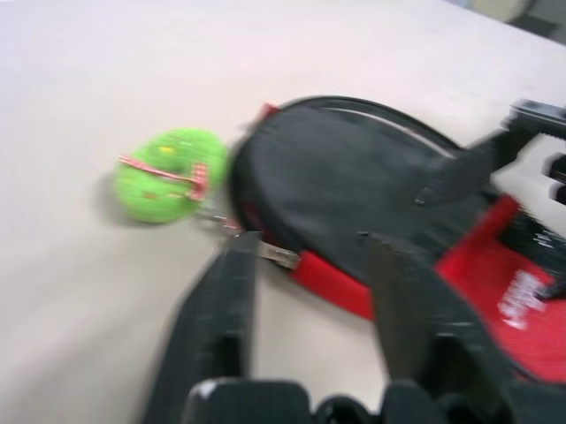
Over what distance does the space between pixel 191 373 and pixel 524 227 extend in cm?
23.3

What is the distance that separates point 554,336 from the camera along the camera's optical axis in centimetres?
18.4

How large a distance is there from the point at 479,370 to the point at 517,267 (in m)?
0.17

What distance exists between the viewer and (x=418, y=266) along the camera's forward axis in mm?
87

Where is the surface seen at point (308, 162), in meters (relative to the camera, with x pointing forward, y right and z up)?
(0.234, 0.017, 0.035)

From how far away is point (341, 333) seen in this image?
0.587 ft

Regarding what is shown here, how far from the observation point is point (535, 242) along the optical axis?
0.22 meters

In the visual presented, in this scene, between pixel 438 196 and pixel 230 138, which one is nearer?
pixel 438 196

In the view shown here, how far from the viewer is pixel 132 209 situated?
7.39 inches

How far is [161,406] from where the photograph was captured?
2.50 inches

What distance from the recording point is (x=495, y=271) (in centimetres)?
20.5

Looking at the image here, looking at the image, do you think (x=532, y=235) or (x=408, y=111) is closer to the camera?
(x=532, y=235)

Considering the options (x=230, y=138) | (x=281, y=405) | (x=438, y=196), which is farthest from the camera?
(x=230, y=138)

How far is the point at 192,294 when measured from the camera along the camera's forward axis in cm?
7.9

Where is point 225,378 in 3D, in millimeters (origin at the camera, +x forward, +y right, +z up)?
(76, -12, -36)

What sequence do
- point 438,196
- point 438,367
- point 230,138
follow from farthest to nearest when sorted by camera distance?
point 230,138, point 438,196, point 438,367

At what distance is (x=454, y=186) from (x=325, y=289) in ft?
0.29

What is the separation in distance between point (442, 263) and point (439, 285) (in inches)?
5.63

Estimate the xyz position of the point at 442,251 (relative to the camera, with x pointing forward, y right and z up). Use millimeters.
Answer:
(217, 100, -23)

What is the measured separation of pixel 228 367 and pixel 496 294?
0.18 meters

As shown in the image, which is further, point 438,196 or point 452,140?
point 452,140

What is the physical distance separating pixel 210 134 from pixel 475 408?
0.657 ft

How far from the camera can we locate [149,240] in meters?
0.20
